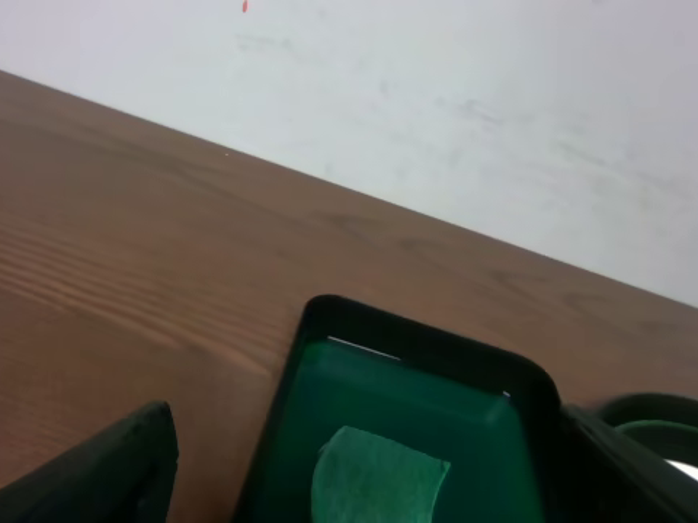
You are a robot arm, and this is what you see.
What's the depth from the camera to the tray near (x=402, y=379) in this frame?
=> ~35.0 cm.
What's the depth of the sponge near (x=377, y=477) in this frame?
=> ~24.6 cm.
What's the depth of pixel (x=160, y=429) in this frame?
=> ~9.0 cm.
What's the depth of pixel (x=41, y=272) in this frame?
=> ~34.3 cm.
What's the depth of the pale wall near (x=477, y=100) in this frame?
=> ~54.6 cm.
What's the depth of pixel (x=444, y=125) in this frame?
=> ~56.3 cm.
